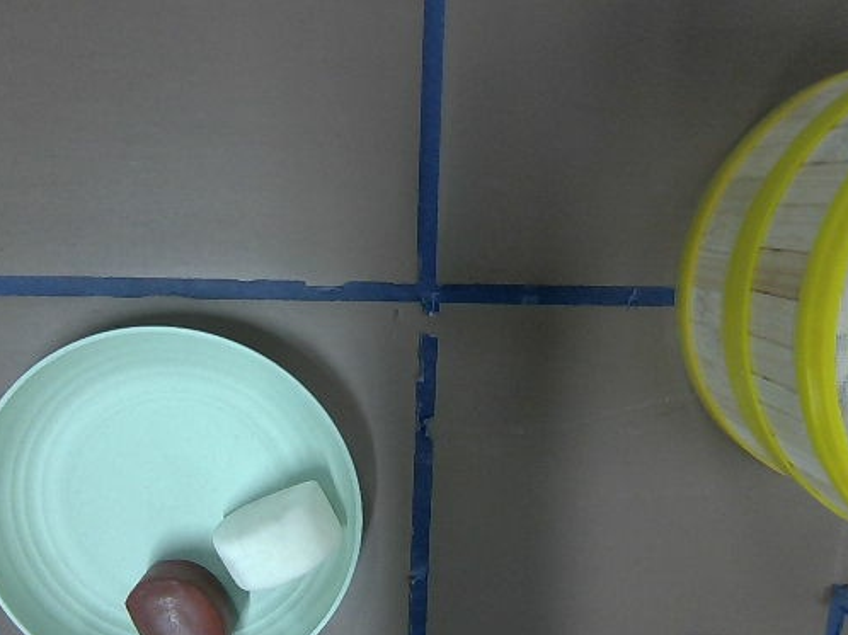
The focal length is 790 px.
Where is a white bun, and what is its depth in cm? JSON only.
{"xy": [276, 537], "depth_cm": 38.8}
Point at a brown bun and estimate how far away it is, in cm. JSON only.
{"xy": [181, 610], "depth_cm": 39.6}
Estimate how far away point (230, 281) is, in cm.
40.2
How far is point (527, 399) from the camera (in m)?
0.420
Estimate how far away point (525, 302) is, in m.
0.408
